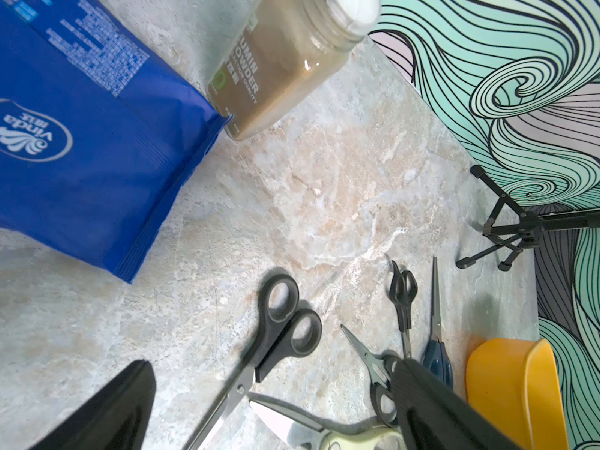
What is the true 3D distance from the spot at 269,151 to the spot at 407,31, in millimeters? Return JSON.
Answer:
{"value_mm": 284}
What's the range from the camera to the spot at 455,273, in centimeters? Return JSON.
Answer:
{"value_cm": 39.8}
